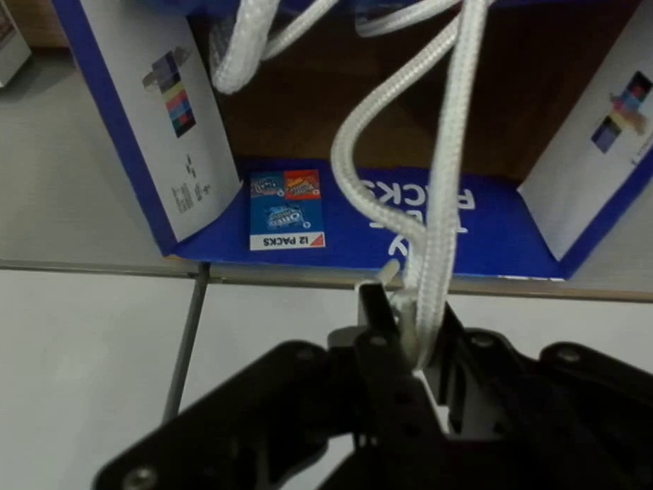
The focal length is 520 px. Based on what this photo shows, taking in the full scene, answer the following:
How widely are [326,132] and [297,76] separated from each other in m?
0.082

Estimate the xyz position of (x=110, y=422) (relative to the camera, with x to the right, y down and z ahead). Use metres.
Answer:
(-0.106, 0.088, 0.250)

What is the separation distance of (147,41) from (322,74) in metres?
0.247

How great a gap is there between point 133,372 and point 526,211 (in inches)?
10.29

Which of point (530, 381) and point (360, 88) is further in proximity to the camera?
point (360, 88)

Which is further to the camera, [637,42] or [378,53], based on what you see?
[378,53]

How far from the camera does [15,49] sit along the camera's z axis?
0.433 metres

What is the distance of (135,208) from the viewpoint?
0.348 meters

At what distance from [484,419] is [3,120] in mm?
444

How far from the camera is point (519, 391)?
3.98 inches

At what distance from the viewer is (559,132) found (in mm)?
320

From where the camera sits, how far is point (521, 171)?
362 millimetres

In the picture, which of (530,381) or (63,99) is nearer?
(530,381)

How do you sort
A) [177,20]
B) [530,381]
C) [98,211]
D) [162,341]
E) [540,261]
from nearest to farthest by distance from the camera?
[530,381]
[177,20]
[162,341]
[540,261]
[98,211]

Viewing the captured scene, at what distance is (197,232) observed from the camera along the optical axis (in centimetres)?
31.6

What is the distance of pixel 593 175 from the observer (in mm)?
286

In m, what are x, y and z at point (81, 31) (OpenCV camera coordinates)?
(-0.099, -0.086, 0.206)

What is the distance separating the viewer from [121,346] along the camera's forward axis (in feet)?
0.911

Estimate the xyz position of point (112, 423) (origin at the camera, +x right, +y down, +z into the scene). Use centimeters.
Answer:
(-10.5, 8.8, 24.9)

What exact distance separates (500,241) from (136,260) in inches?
8.96

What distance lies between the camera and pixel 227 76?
0.210m

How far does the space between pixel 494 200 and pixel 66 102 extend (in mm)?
354

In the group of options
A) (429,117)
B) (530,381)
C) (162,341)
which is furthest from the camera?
(429,117)
